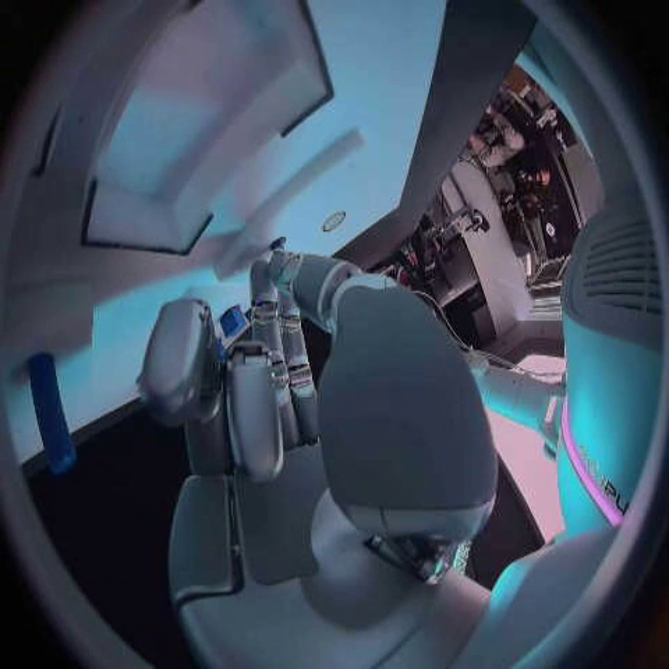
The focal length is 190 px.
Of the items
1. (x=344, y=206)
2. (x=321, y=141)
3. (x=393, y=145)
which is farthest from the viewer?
(x=344, y=206)

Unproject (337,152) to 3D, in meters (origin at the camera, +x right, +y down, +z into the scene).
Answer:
(0.004, -0.081, 0.086)

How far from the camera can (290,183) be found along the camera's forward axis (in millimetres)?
87

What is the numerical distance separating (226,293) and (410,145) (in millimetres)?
177

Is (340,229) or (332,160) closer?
(332,160)

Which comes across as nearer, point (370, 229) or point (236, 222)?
point (236, 222)

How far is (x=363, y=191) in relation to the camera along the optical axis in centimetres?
14.2

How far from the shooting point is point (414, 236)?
51.7cm

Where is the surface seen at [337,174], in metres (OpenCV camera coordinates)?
(0.005, -0.081, 0.103)

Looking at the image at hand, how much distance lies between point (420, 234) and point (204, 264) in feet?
1.876

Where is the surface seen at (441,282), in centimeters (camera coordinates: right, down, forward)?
(81.0, -30.1, 121.6)

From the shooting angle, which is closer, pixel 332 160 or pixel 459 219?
pixel 332 160

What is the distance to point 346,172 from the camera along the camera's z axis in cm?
10.5

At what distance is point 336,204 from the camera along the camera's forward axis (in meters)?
0.133

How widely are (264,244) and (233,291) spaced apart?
53 mm

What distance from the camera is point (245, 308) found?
193mm

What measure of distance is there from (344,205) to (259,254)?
0.254 feet

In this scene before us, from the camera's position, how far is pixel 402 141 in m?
0.102

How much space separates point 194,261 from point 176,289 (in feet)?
0.070

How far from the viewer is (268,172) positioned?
0.071 m

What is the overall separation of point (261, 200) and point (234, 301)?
0.101 m

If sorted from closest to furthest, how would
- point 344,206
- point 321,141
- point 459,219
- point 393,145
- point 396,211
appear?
point 321,141 → point 393,145 → point 344,206 → point 396,211 → point 459,219

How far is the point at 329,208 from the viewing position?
0.436ft
